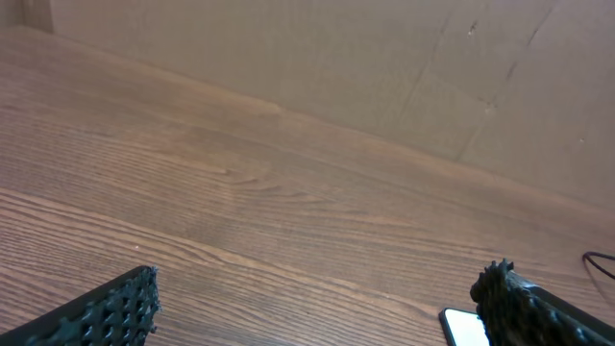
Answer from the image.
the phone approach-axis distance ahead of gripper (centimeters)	12.8
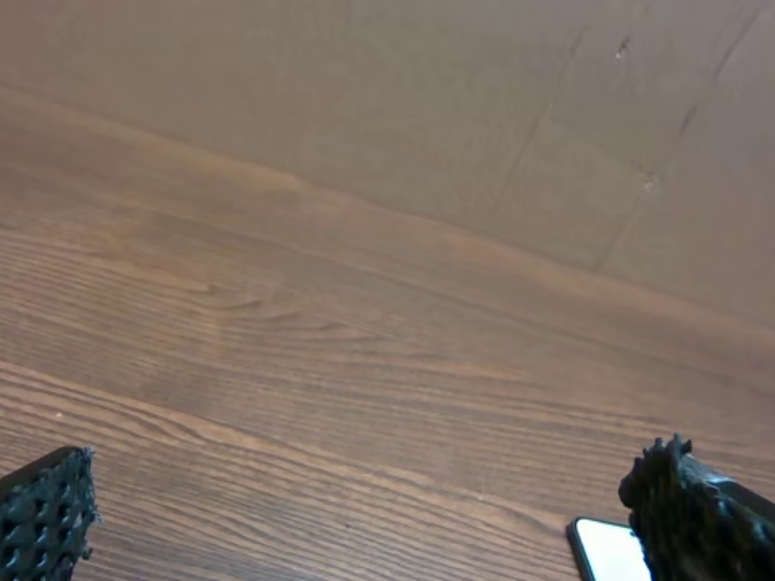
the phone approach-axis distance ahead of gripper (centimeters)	12.8
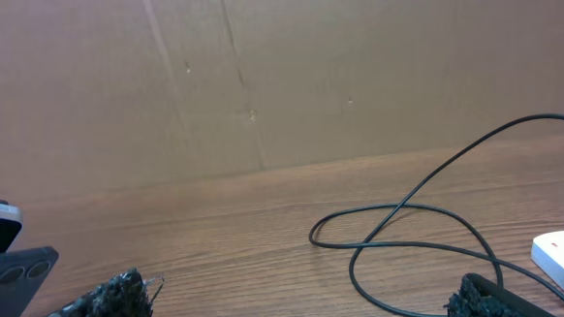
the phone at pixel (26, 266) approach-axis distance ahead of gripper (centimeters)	9.0
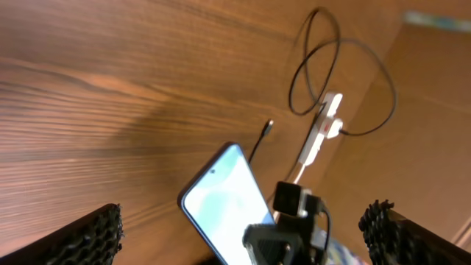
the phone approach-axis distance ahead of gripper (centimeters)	9.0
